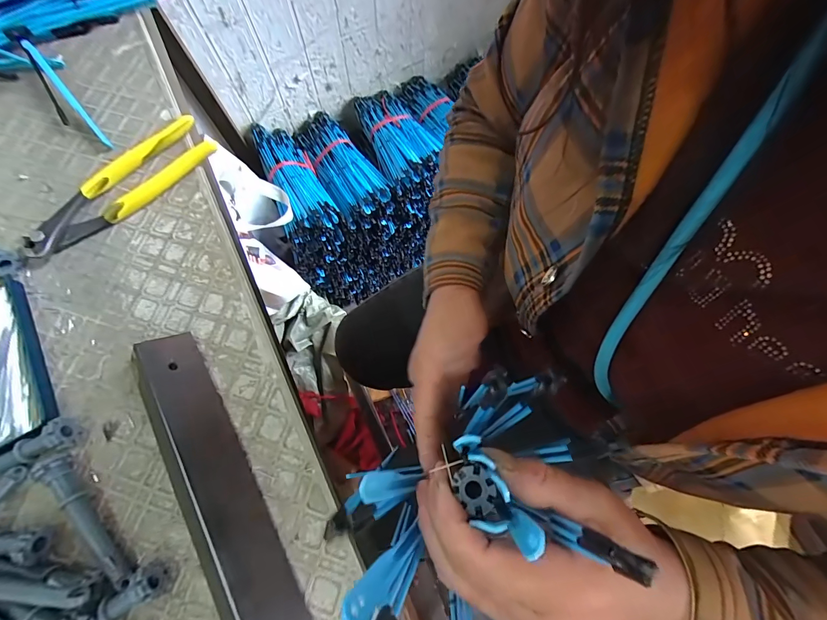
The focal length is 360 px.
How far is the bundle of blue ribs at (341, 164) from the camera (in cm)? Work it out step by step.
Edges: (308, 119), (375, 210)
Actual size ≈ 24.7 cm
Apparent size = √((375 - 308)² + (210 - 119)²) = 113 px
Distance = focal length × actual size / apparent size = 360 × 24.7 / 113 = 78.7 cm
